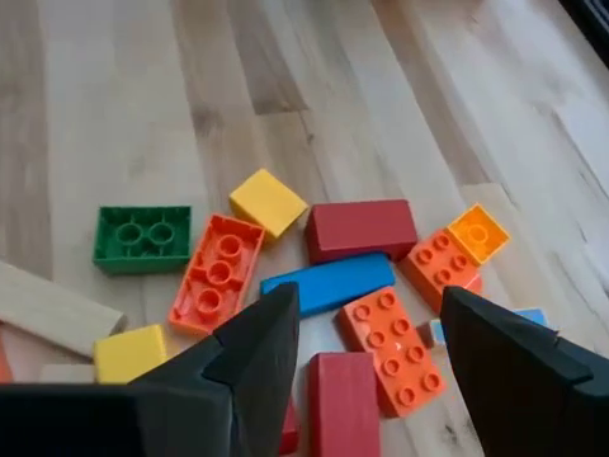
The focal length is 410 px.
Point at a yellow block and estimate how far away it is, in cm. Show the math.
Pixel: (267, 203)
Endpoints: (242, 184), (289, 225)
Span in the image = sqrt((289 - 242)**2 + (225 - 184)**2) = 62 px
True span ~ 3.7 cm
Distance = focal length * true span / span in the image = 410 * 3.7 / 62 = 24.5 cm
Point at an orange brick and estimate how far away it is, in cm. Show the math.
Pixel: (378, 331)
Endpoints: (362, 298), (418, 406)
Span in the image = sqrt((418 - 362)**2 + (406 - 298)**2) = 122 px
True span ~ 6.2 cm
Distance = focal length * true span / span in the image = 410 * 6.2 / 122 = 20.8 cm
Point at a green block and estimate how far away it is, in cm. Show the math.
Pixel: (142, 234)
Endpoints: (142, 207), (142, 273)
Span in the image = 273 - 207 = 66 px
True span ~ 3.6 cm
Distance = focal length * true span / span in the image = 410 * 3.6 / 66 = 22.4 cm
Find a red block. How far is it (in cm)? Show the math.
Pixel: (353, 229)
Endpoints: (306, 235), (414, 229)
Span in the image = sqrt((414 - 306)**2 + (235 - 229)**2) = 108 px
True span ~ 6.4 cm
Distance = focal length * true span / span in the image = 410 * 6.4 / 108 = 24.3 cm
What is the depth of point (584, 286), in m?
0.29
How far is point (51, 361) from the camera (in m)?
0.20
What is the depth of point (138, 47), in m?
0.30
